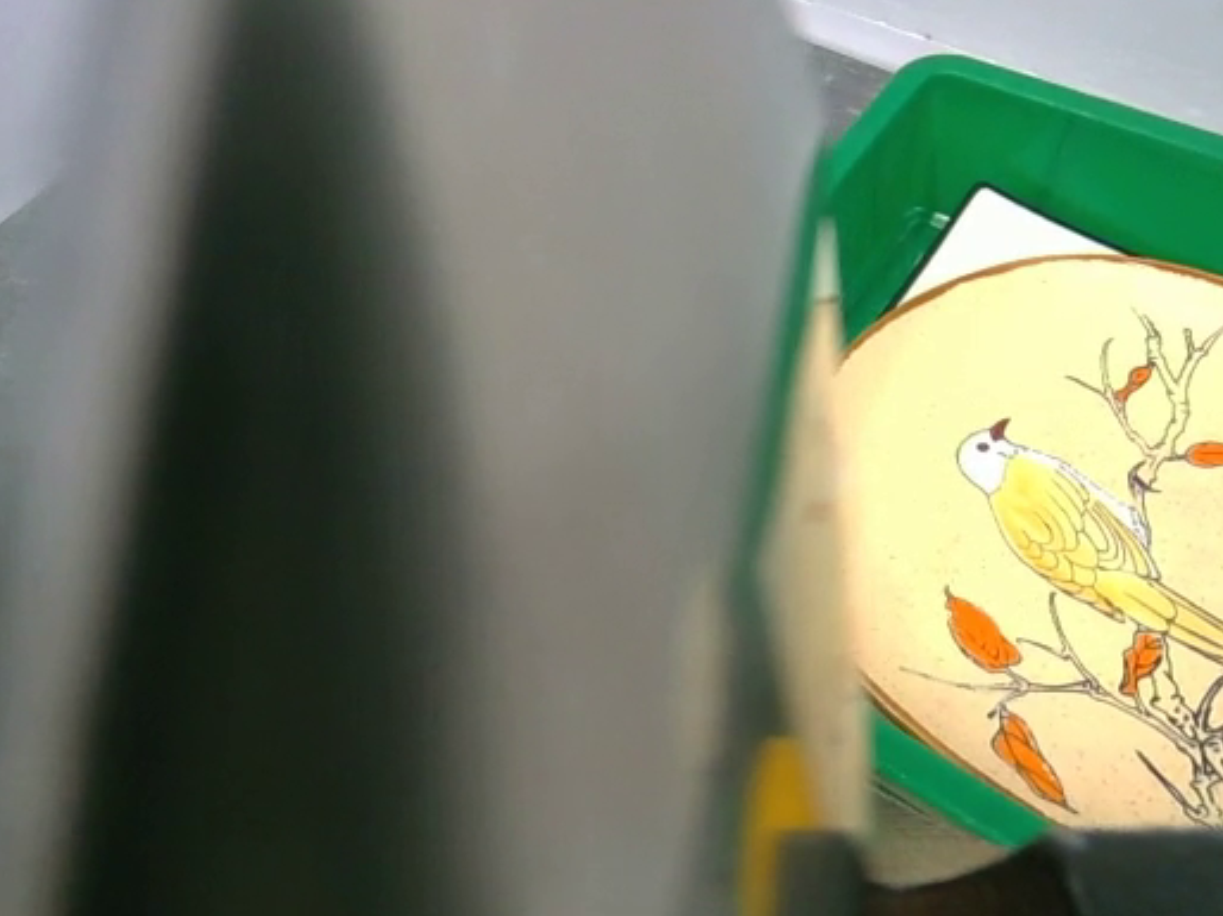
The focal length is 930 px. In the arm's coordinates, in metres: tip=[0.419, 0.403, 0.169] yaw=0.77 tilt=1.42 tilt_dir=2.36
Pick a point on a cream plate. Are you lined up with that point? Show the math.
Cream plate: pixel (1086, 565)
Spot straight below the gripper: (629, 862)
Offset right in the picture: about 0.142 m
Offset up in the picture: about 0.079 m
Picture right, in the arm's axes = (cos(yaw), sin(yaw)) = (cos(0.77), sin(0.77)) = (0.718, 0.696)
Picture up, in the arm's axes = (-sin(yaw), cos(yaw)) = (-0.696, 0.718)
Move = offset right * picture right + offset up * picture up = 0.142 * (0.718, 0.696) + 0.079 * (-0.696, 0.718) = (0.047, 0.156) m
Goal = tip + move = (0.419, 0.403) + (0.047, 0.156) = (0.466, 0.559) m
Length of the move = sqrt(0.047^2 + 0.156^2) = 0.163 m
Lined up (within 0.02 m)? 0.163 >= 0.02, so no
